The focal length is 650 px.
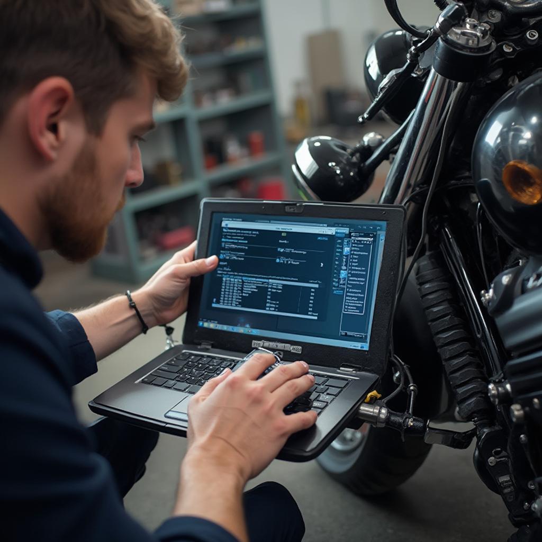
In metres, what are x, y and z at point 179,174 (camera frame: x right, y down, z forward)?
(-0.55, -0.58, 3.90)

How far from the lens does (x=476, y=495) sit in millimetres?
1489

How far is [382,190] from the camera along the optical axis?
3.94 ft

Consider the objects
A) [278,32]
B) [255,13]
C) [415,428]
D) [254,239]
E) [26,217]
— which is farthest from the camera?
[278,32]

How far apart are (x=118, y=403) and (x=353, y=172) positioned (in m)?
0.62

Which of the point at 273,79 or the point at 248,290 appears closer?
the point at 248,290

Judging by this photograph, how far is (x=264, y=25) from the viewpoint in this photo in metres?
4.21

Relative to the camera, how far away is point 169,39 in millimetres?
831

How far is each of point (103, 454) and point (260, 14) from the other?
368 cm

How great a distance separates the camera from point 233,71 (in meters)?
4.43

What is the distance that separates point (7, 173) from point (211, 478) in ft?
1.32

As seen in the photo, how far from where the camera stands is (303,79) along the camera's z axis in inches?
253

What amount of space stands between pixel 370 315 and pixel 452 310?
0.14 meters

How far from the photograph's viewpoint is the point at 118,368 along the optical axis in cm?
237

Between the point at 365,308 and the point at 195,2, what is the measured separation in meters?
3.28

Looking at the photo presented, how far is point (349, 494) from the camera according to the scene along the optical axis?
5.08 ft

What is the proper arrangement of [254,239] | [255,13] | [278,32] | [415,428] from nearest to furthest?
[415,428] < [254,239] < [255,13] < [278,32]

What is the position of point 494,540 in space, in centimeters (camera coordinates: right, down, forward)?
(46, 55, 133)

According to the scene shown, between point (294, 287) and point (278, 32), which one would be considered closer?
point (294, 287)

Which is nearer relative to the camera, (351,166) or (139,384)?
(139,384)

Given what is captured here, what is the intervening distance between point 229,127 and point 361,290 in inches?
147

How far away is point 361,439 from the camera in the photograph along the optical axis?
4.76ft

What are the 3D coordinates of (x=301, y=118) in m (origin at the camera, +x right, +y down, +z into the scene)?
(0.29, -1.44, 6.13)
